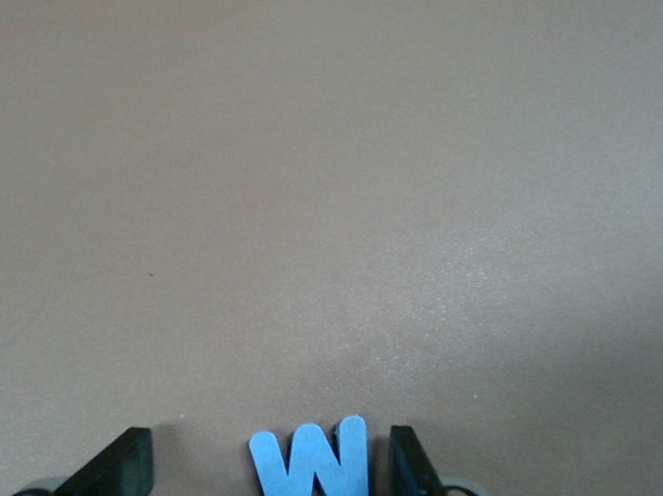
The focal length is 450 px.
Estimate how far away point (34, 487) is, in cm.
13.8
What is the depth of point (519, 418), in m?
0.158
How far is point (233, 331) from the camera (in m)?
0.162
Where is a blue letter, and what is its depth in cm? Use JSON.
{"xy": [343, 479], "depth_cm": 14.1}
